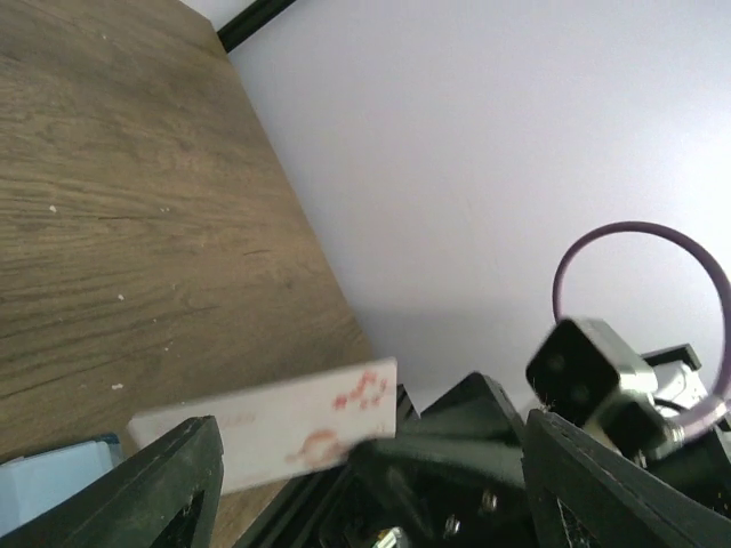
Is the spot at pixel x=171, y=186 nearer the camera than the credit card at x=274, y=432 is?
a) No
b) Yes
a)
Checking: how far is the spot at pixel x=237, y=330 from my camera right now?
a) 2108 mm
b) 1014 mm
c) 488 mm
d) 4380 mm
c)
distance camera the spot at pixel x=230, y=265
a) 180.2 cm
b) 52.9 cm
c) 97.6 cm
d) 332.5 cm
b)
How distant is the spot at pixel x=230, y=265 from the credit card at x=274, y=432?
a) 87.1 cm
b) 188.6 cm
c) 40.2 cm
c)
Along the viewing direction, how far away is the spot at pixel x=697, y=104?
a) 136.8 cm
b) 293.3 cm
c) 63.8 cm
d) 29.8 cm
c)
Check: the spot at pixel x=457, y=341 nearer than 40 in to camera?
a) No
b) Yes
b)
